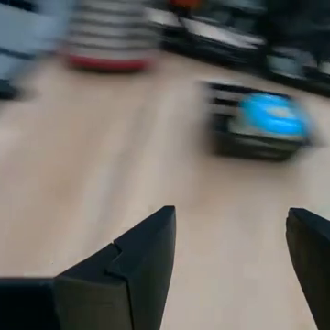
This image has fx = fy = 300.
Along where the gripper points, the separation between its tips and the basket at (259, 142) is 27.3 cm.
